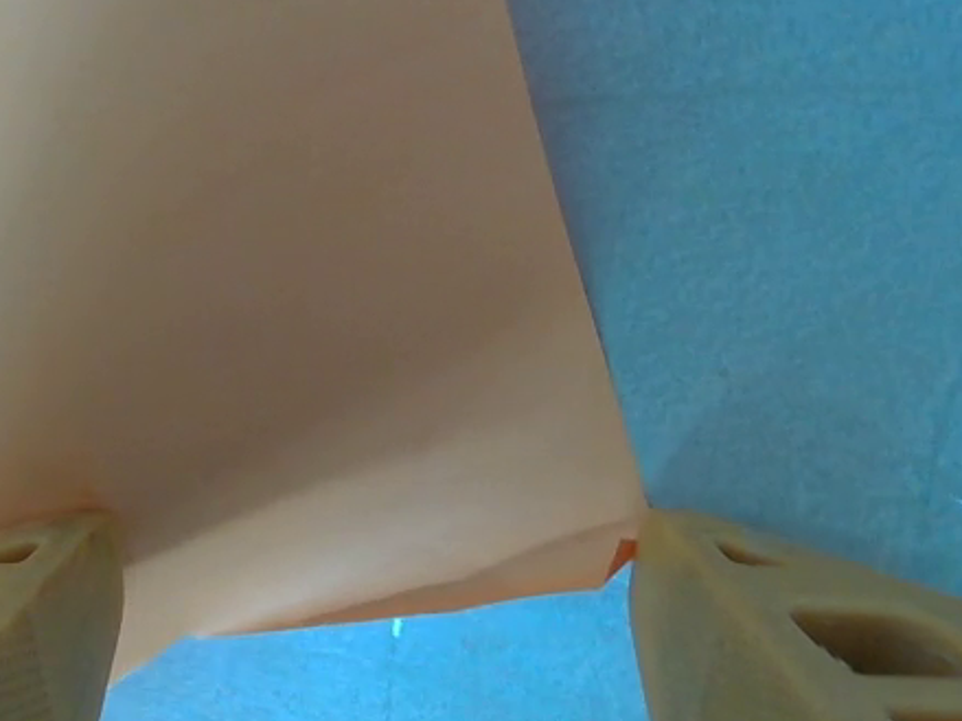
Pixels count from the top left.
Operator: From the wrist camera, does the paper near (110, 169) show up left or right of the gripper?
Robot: Left.
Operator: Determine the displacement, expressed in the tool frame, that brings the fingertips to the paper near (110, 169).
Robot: 0.033 m left, 0.033 m up, 0.028 m forward.
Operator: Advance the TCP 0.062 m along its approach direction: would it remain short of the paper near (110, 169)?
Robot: no
